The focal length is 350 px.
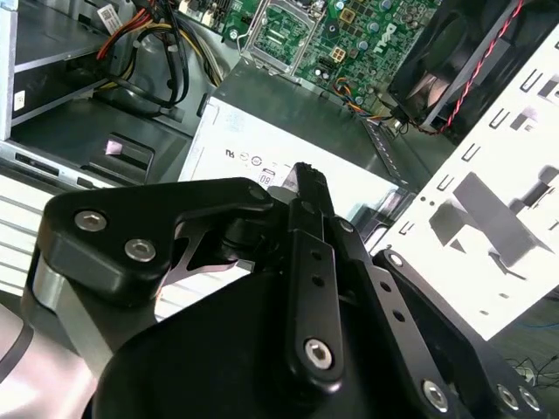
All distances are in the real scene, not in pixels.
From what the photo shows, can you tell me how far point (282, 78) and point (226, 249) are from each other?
0.254m

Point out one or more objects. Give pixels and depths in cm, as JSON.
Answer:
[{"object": "socket", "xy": [279, 30], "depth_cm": 30.5}]

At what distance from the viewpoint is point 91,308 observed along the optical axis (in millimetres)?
69

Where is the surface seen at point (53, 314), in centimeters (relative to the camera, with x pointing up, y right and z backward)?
(-2.5, -5.2, -7.9)

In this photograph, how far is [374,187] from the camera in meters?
0.226

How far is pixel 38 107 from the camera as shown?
242 mm

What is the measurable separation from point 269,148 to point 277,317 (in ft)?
0.499

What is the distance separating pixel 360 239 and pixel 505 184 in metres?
0.360

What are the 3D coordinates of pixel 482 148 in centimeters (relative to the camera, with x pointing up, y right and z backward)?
(3.3, 11.5, -19.4)

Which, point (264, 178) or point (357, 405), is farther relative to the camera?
point (264, 178)

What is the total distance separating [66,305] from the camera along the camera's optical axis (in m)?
0.073

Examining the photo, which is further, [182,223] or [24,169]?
[24,169]

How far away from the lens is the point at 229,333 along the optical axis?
7.0 centimetres

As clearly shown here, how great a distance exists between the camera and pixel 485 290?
0.488 m

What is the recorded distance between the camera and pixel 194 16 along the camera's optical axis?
0.962ft

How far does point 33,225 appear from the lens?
0.242 meters

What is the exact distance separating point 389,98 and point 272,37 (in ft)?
0.381

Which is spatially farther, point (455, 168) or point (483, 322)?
point (483, 322)
